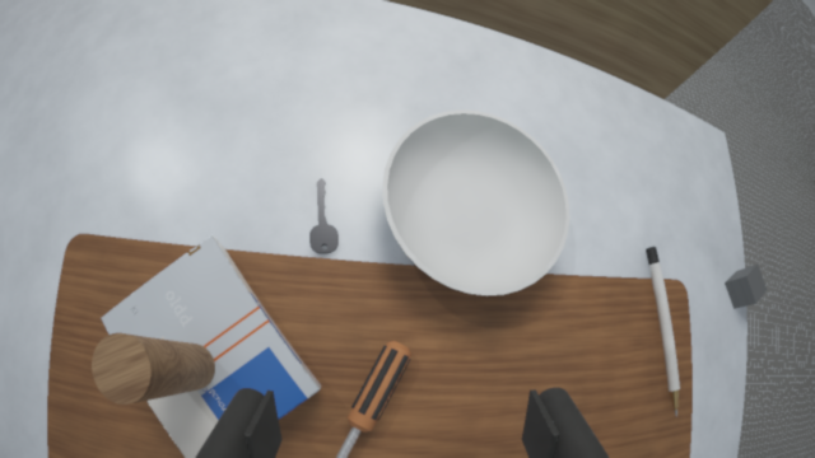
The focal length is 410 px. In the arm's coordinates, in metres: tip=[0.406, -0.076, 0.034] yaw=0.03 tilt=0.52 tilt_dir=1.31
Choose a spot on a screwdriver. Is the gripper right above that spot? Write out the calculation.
Screwdriver: pixel (376, 392)
Where the gripper would land: (371, 392)
Offset right in the image ≈ 0.003 m
Offset up in the image ≈ 0.000 m
Image right, in the arm's axes = (cos(yaw), sin(yaw)) = (cos(0.03), sin(0.03)) = (1.000, 0.030)
Image up, in the arm's axes = (-sin(yaw), cos(yaw)) = (-0.030, 1.000)
Move = offset right × image right + offset up × image up = 0.003 × (1.000, 0.030) + 0.000 × (-0.030, 1.000) = (0.003, 0.000) m
Target = tip + move = (0.406, -0.076) + (0.003, 0.000) = (0.409, -0.076) m
Length of the move = √(0.003² + 0.000²) = 0.003 m
Lined up (within 0.02 m)? 0.003 < 0.02, so yes
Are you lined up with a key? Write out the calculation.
Key: pixel (322, 229)
Where the gripper would land: (371, 392)
Offset right in the image ≈ -0.032 m
Offset up in the image ≈ 0.103 m
Image right, in the arm's axes = (cos(yaw), sin(yaw)) = (cos(0.03), sin(0.03)) = (1.000, 0.030)
Image up, in the arm's axes = (-sin(yaw), cos(yaw)) = (-0.030, 1.000)
Move = offset right × image right + offset up × image up = -0.032 × (1.000, 0.030) + 0.103 × (-0.030, 1.000) = (-0.035, 0.102) m
Target = tip + move = (0.406, -0.076) + (-0.035, 0.102) = (0.371, 0.026) m
Length of the move = √((-0.035)² + 0.102²) = 0.108 m
Lined up (within 0.02 m)? 0.108 ≥ 0.02, so no
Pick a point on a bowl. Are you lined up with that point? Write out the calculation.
Bowl: pixel (475, 202)
Where the gripper would land: (371, 392)
Offset right in the image ≈ 0.075 m
Offset up in the image ≈ 0.129 m
Image right, in the arm's axes = (cos(yaw), sin(yaw)) = (cos(0.03), sin(0.03)) = (1.000, 0.030)
Image up, in the arm's axes = (-sin(yaw), cos(yaw)) = (-0.030, 1.000)
Move = offset right × image right + offset up × image up = 0.075 × (1.000, 0.030) + 0.129 × (-0.030, 1.000) = (0.071, 0.131) m
Target = tip + move = (0.406, -0.076) + (0.071, 0.131) = (0.477, 0.055) m
Length of the move = √(0.071² + 0.131²) = 0.149 m
Lined up (within 0.02 m)? 0.149 ≥ 0.02, so no
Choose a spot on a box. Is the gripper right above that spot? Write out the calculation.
Box: pixel (220, 326)
Where the gripper would land: (371, 392)
Offset right in the image ≈ -0.087 m
Offset up in the image ≈ 0.034 m
Image right, in the arm's axes = (cos(yaw), sin(yaw)) = (cos(0.03), sin(0.03)) = (1.000, 0.030)
Image up, in the arm's axes = (-sin(yaw), cos(yaw)) = (-0.030, 1.000)
Move = offset right × image right + offset up × image up = -0.087 × (1.000, 0.030) + 0.034 × (-0.030, 1.000) = (-0.088, 0.031) m
Target = tip + move = (0.406, -0.076) + (-0.088, 0.031) = (0.318, -0.045) m
Length of the move = √((-0.088)² + 0.031²) = 0.093 m
Lined up (within 0.02 m)? 0.093 ≥ 0.02, so no
